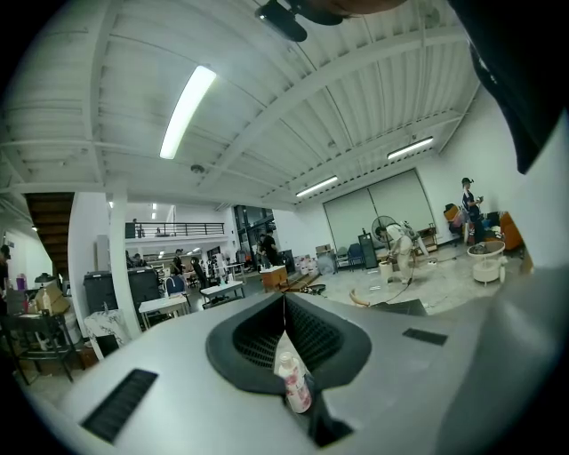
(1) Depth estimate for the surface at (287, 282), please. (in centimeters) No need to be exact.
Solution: It's about 360 centimeters away.
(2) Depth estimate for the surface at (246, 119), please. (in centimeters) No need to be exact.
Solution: It's about 144 centimeters away.
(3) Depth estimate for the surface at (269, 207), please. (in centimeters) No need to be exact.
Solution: It's about 419 centimeters away.
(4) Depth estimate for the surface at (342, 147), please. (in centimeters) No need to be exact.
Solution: It's about 238 centimeters away.
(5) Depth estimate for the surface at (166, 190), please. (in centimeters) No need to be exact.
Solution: It's about 201 centimeters away.
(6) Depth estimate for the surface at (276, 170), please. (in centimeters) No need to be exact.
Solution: It's about 284 centimeters away.
